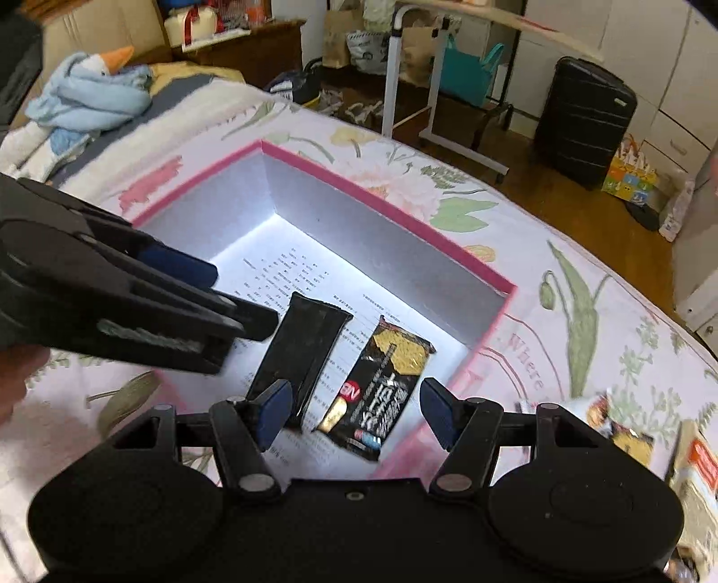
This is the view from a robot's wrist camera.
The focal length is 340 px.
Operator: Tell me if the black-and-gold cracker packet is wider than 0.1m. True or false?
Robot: False.
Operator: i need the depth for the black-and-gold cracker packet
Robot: 0.28m.
